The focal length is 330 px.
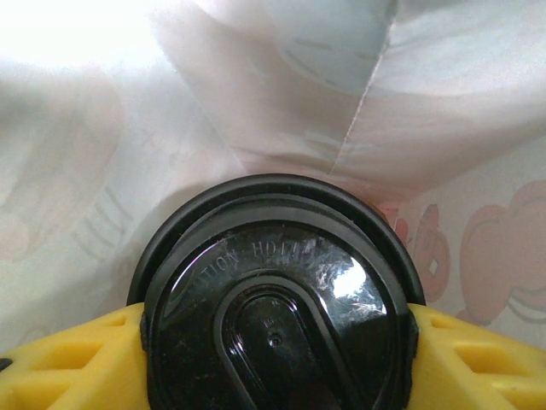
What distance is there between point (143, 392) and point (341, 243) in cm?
6.3

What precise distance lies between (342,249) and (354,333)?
0.020 m

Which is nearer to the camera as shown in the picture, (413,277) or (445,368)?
(445,368)

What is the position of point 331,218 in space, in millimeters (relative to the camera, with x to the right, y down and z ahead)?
(15, 3, 84)

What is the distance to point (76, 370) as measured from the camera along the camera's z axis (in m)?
0.060

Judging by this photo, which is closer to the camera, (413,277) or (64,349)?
(64,349)

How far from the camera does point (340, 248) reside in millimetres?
83

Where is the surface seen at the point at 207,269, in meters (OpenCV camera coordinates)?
(-0.016, 0.016, 0.082)

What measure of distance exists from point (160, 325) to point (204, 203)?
33 millimetres

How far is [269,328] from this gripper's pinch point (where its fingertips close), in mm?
13

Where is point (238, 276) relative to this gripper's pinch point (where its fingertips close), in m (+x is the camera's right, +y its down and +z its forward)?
(-0.010, -0.017, -0.011)

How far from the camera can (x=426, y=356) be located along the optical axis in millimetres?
74

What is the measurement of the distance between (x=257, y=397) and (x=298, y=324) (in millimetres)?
20

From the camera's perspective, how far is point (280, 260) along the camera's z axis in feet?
0.271

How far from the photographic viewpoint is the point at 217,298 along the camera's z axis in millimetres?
81

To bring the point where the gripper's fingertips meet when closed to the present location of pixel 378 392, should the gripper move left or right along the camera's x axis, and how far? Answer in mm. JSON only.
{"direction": "right", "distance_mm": 24}

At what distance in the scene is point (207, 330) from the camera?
0.264 ft

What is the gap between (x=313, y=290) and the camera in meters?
0.082

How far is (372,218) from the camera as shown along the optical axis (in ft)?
0.306

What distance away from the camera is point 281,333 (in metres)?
0.081

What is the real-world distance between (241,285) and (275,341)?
0.016 meters

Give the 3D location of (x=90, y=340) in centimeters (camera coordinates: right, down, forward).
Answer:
(-3.9, 2.9, 7.1)

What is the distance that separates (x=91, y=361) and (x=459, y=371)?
7.0cm
